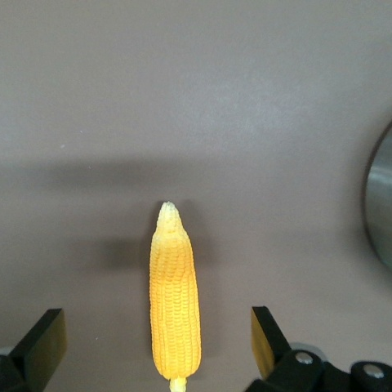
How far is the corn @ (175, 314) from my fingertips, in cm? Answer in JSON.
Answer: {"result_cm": 14.5}
